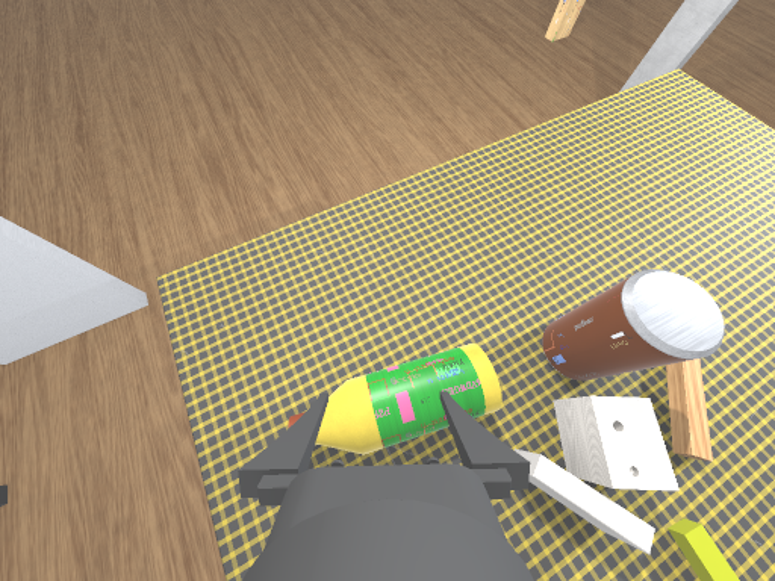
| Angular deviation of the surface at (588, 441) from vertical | 0° |
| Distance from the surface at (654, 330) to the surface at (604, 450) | 10 cm |
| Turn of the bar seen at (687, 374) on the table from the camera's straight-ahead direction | 17° |
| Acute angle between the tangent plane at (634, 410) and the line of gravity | 90° |
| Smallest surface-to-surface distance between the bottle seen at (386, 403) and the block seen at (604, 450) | 7 cm |
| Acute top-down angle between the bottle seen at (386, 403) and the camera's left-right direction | 16° |
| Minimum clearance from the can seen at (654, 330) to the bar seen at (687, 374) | 6 cm |
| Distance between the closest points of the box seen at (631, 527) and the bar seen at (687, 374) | 9 cm |
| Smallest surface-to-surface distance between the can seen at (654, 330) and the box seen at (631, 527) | 9 cm |
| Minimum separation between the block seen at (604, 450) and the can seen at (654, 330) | 2 cm |
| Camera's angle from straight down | 24° |
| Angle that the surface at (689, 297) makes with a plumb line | 90° |
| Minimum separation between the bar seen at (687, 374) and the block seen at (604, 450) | 6 cm |
